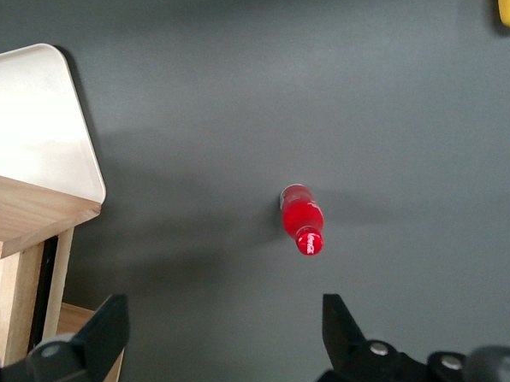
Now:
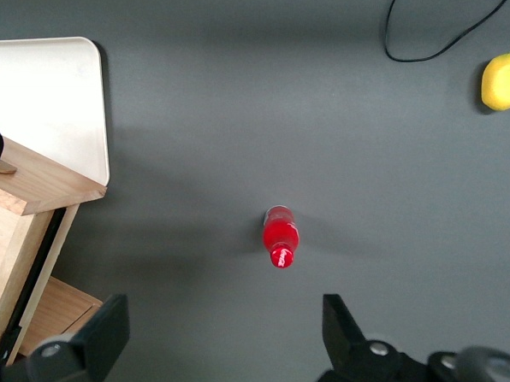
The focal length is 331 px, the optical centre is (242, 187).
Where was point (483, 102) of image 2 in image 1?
[503, 22]
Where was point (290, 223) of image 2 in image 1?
[310, 202]
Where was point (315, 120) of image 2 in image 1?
[315, 83]
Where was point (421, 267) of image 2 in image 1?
[460, 221]
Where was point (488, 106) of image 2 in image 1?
[509, 26]
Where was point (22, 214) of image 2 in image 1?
[2, 256]
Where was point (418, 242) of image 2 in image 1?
[452, 194]
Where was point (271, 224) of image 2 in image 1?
[289, 207]
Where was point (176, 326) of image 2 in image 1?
[209, 332]
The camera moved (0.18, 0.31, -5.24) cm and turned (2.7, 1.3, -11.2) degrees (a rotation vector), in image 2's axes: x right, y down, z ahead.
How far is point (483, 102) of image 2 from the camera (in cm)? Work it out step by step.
In image 1: (503, 22)
Lens distortion: small
Corrected for the turn = (503, 22) rotated by (-2.7, -1.3, 11.2) degrees = (511, 94)
Shift in x = 511 - 483 = 28 px
Pixels from centre = 511 - 242 = 269 px
Depth = (focal length * move right - pixels from centre * move ahead) / shift = (331 * 0.18 - 269 * (-5.24)) / 28 = (59.58 - (-1409.56)) / 28 = 1469.14 / 28 = 52.5 cm
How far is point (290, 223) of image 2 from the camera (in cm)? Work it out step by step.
In image 1: (310, 202)
Lens distortion: small
Corrected for the turn = (310, 202) rotated by (-2.7, -1.3, 11.2) degrees = (297, 230)
Shift in x = 297 - 290 = 7 px, too small to triangulate
Depth: about 48.3 cm
